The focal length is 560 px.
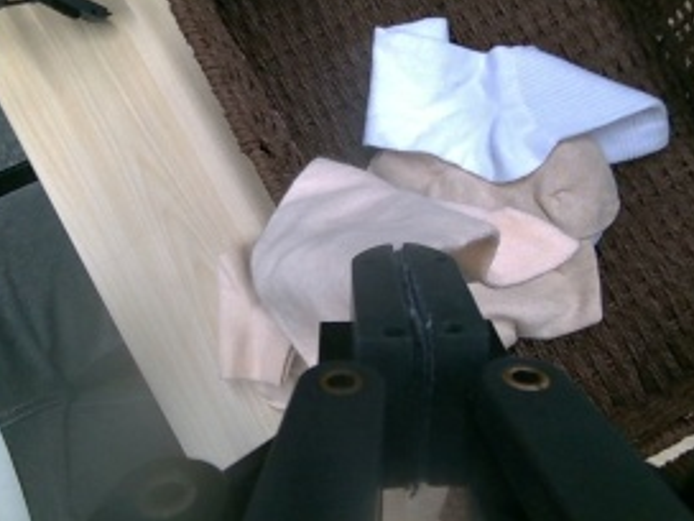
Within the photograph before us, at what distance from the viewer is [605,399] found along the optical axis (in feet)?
1.134

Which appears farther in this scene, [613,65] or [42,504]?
[42,504]

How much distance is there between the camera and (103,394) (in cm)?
51.5

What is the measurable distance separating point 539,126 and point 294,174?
0.497ft

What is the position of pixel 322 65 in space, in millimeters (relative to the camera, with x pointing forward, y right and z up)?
(374, -16, 132)

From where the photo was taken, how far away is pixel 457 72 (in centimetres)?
35.7

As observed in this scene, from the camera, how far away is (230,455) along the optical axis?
1.229ft

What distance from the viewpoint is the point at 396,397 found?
0.081 metres

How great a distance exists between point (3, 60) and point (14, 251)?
6.21 inches

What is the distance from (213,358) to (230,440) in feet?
0.184

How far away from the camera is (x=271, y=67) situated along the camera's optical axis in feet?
1.234

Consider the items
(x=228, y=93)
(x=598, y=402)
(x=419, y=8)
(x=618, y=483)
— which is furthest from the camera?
(x=419, y=8)

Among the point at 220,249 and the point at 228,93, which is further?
the point at 220,249

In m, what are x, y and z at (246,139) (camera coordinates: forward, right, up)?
(0.266, -0.048, 0.058)

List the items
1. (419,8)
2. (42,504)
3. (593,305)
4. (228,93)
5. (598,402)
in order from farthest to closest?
(42,504)
(419,8)
(598,402)
(593,305)
(228,93)

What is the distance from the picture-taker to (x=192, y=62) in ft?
1.275

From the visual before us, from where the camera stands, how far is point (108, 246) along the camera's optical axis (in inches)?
15.26

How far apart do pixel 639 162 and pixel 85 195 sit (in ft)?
1.227

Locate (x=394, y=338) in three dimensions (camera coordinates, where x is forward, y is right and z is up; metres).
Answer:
(0.080, 0.007, -0.011)

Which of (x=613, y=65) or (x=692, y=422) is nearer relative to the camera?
(x=692, y=422)

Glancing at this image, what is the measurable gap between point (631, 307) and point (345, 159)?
206 mm

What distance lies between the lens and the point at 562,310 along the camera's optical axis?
1.049ft

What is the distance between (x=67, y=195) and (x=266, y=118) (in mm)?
174
